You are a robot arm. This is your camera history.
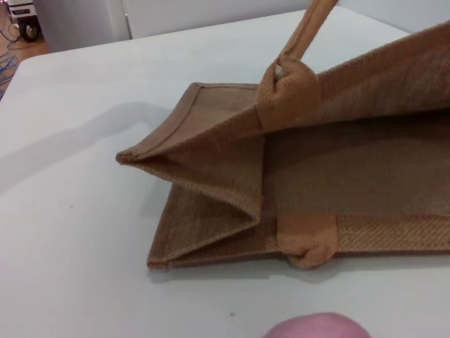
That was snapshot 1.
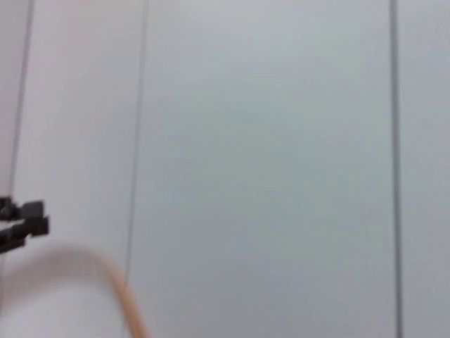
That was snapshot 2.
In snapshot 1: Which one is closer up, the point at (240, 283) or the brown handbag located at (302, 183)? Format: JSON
{"value": "point at (240, 283)"}

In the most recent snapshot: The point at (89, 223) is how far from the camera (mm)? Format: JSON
{"value_mm": 623}

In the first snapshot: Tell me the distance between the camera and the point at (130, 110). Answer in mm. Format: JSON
{"value_mm": 510}

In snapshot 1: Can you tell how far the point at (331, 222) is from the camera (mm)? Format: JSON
{"value_mm": 301}

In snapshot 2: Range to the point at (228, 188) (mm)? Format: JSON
{"value_mm": 512}

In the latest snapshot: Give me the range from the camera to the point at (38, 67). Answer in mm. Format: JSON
{"value_mm": 694}

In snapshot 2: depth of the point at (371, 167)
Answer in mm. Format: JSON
{"value_mm": 423}

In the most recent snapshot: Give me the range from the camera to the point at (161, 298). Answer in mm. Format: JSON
{"value_mm": 548}

